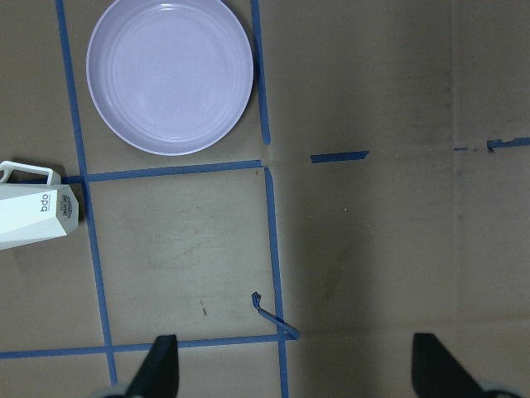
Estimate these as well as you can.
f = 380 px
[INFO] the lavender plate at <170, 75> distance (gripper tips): 398mm
